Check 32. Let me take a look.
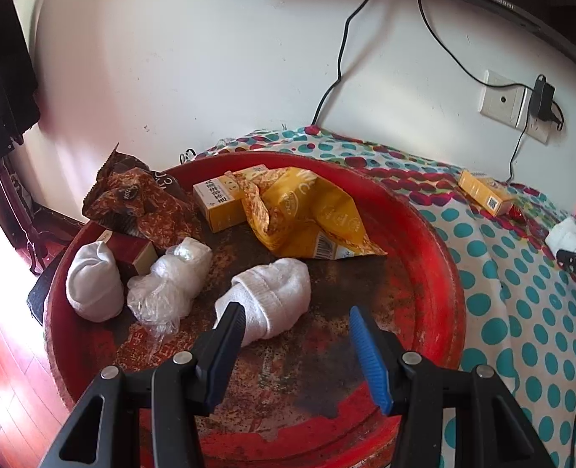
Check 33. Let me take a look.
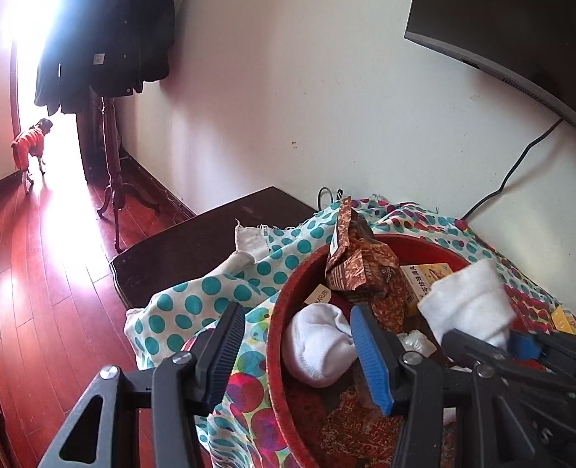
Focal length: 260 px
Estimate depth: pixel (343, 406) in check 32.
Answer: 12.7cm
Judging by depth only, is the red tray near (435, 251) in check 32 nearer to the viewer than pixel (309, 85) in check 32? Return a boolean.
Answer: true
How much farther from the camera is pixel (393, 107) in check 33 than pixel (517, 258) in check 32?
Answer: 22.8cm
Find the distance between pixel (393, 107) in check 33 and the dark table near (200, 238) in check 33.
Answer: 47.8cm
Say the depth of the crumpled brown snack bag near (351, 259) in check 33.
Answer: 19.9cm
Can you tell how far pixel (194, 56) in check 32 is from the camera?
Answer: 42.0cm
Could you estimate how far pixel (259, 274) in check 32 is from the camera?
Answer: 16.4cm
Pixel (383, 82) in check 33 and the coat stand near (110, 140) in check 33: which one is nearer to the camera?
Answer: pixel (383, 82) in check 33
